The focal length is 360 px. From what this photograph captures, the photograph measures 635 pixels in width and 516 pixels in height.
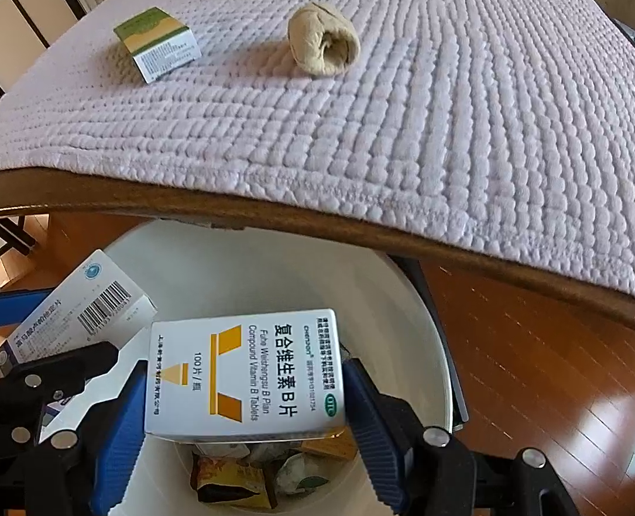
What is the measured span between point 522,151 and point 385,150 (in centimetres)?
7.0

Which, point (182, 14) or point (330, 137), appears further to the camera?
point (182, 14)

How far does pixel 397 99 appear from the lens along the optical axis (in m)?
0.171

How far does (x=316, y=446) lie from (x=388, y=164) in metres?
0.308

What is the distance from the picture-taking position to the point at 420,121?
162 millimetres

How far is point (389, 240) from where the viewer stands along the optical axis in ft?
0.454

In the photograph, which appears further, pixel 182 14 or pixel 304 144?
pixel 182 14

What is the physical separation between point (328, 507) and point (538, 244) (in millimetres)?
295

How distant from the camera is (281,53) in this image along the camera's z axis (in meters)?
0.205

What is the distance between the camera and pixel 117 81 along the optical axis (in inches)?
8.66

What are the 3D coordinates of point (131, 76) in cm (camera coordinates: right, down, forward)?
(-13.0, -13.9, 22.0)

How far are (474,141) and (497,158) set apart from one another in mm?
14

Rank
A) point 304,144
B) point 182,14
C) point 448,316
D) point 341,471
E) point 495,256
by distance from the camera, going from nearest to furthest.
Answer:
1. point 495,256
2. point 304,144
3. point 182,14
4. point 341,471
5. point 448,316

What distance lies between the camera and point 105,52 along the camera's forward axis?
10.25 inches

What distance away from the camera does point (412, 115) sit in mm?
164

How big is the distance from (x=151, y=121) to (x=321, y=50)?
0.339 ft

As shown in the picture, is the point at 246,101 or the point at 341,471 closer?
the point at 246,101

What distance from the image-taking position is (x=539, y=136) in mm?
156

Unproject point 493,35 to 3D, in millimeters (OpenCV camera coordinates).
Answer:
(136, -161, 206)

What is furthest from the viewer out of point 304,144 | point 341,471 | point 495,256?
point 341,471

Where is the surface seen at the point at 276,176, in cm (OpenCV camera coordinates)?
(-1.7, -3.4, 15.1)

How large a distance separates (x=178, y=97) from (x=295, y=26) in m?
0.082

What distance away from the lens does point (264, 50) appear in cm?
20.9
